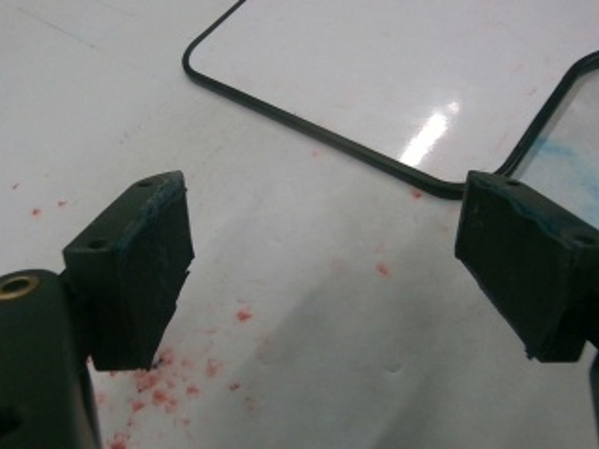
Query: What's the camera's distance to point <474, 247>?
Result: Around 9.8 cm.
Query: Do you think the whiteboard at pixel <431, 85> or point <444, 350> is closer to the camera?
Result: I'd say point <444, 350>.
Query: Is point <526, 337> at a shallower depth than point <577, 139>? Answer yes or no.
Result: yes
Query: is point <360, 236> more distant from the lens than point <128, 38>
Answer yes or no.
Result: no
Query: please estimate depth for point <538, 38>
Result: 15.1 cm or so.
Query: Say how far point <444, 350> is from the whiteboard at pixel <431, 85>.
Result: I'd say 9.8 cm.
